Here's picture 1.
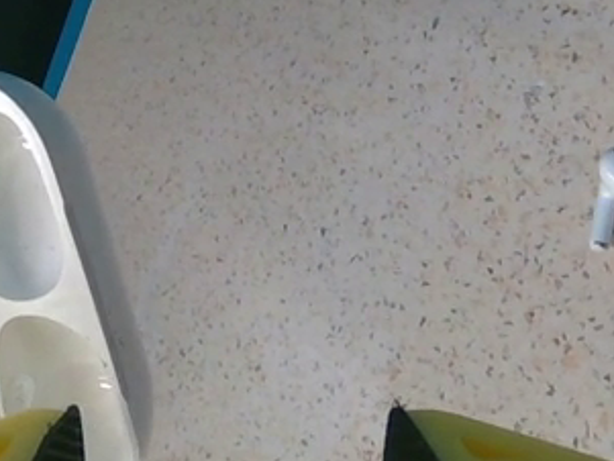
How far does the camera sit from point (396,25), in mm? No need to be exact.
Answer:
359
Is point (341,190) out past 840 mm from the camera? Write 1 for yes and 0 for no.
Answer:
0
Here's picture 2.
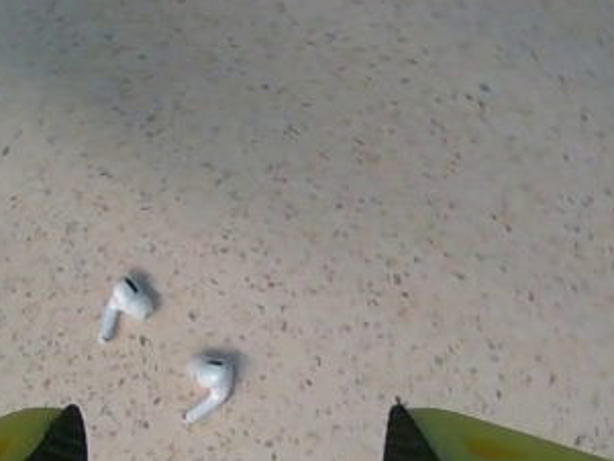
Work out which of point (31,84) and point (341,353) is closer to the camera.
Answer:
point (341,353)
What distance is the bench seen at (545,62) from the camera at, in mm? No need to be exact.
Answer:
400
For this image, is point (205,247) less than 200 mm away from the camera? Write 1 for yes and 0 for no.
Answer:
0
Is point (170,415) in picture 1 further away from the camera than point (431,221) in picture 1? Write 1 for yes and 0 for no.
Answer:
1
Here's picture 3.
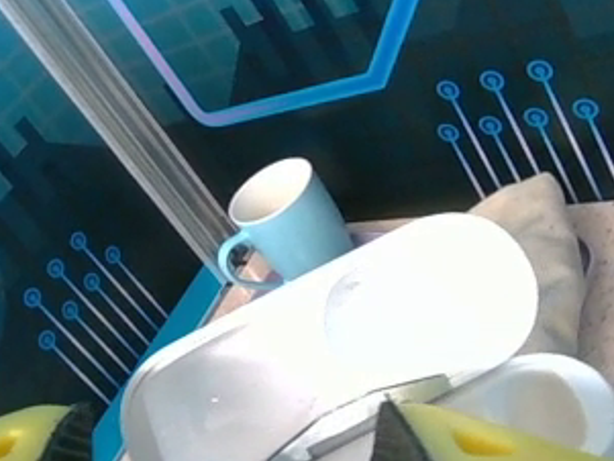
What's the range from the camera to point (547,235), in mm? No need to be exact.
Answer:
583
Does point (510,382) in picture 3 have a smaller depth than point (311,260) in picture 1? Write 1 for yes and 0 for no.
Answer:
1
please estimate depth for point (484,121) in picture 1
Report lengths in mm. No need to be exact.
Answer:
313
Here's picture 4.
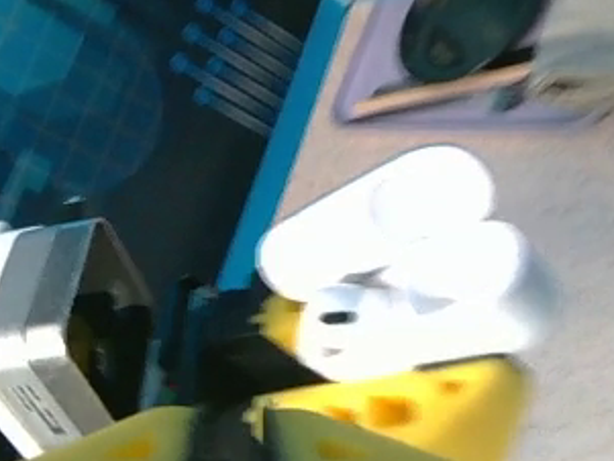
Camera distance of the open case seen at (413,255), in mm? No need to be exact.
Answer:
195
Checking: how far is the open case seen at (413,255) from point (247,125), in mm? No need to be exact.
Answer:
703
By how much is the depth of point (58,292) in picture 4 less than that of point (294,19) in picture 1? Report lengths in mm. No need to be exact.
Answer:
244
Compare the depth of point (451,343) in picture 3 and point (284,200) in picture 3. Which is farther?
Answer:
point (284,200) in picture 3
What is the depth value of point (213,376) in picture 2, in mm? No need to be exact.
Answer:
362
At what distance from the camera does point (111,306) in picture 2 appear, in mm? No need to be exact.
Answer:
385
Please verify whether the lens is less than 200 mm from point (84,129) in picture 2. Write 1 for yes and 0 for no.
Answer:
0
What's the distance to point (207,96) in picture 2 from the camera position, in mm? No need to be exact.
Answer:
419
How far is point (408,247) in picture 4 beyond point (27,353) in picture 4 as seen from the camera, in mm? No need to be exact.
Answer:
29
